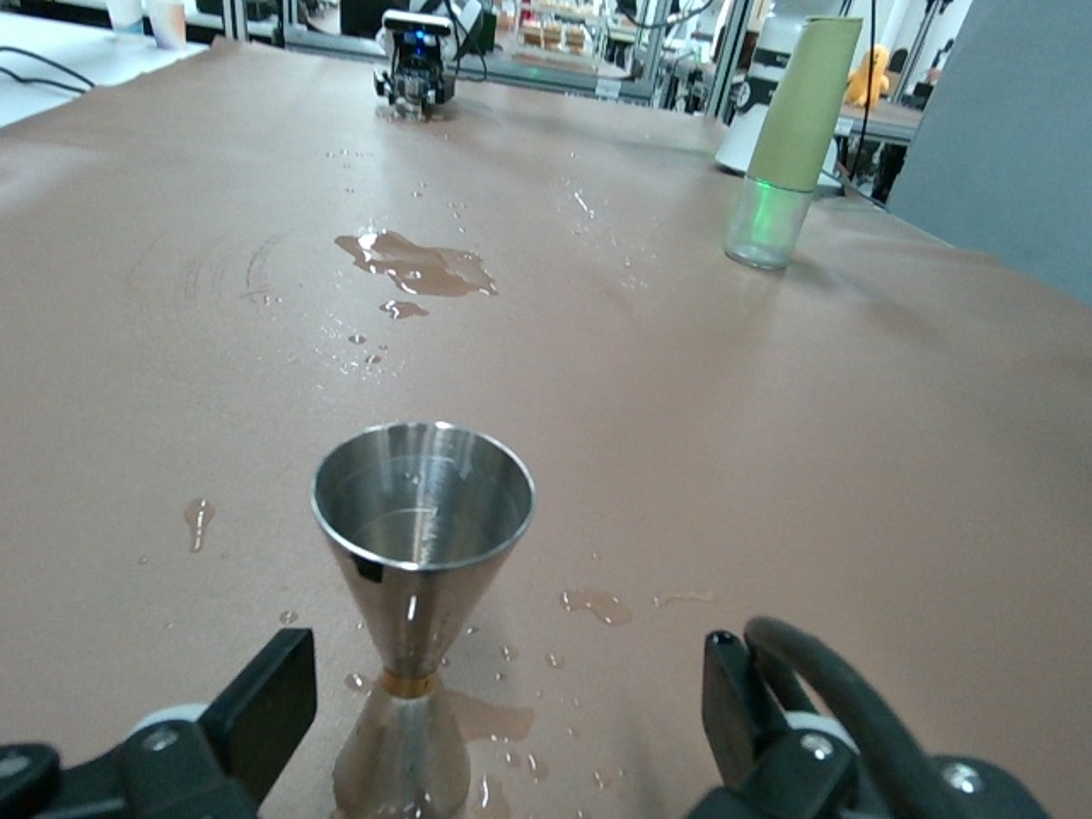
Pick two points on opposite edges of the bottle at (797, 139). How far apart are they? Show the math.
Physical span ≈ 6.6 cm
Edge pixels: (762, 128), (826, 149)
Span in pixels = sqrt((826 - 762)^2 + (149 - 128)^2) = 67 px
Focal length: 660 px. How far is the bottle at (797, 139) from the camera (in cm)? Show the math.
Distance = focal length * physical span / span in pixels = 660 * 6.6 / 67 = 65.0 cm
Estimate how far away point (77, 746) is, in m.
0.197
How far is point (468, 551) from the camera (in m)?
0.162
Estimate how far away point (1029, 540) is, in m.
0.366
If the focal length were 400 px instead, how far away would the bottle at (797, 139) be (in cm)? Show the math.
Distance = focal length * physical span / span in pixels = 400 * 6.6 / 67 = 39.4 cm
